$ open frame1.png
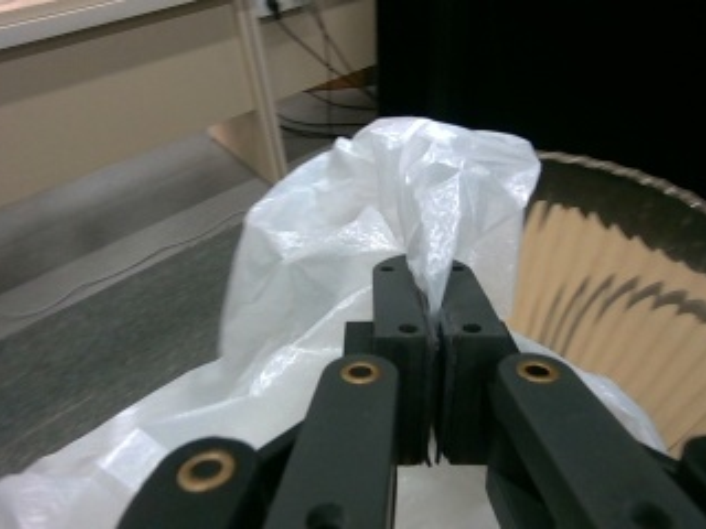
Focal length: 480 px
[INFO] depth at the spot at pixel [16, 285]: 5 feet
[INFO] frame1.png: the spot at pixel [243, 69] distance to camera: 5 feet
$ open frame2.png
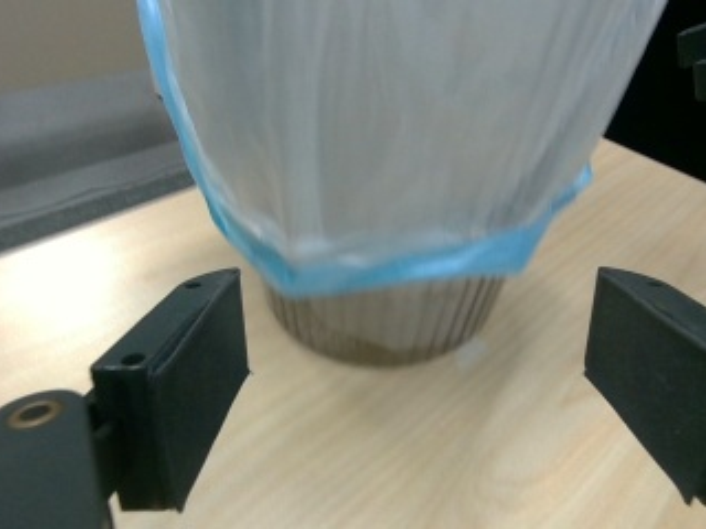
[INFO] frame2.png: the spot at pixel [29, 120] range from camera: 6 feet
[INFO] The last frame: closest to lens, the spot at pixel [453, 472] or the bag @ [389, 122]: The bag @ [389, 122]
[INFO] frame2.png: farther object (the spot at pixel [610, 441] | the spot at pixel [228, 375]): The spot at pixel [610, 441]
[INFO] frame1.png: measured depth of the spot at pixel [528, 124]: 4 feet
